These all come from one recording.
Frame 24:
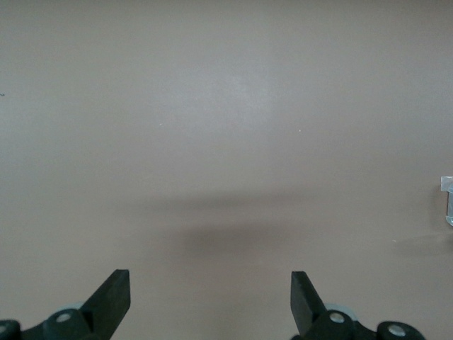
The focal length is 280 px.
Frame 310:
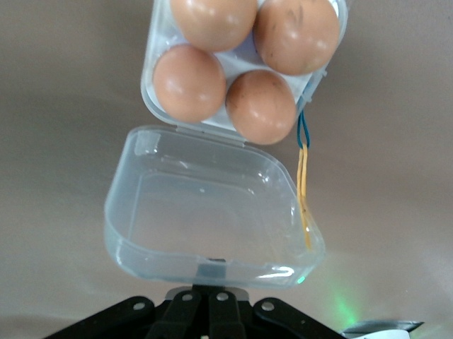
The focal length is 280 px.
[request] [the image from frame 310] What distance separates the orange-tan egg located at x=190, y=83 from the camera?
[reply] 142 millimetres
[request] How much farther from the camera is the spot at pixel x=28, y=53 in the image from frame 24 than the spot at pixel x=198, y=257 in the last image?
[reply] 408 millimetres
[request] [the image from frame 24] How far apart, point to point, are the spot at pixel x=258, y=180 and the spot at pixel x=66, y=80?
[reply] 426 millimetres
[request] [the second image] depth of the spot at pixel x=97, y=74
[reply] 186 millimetres
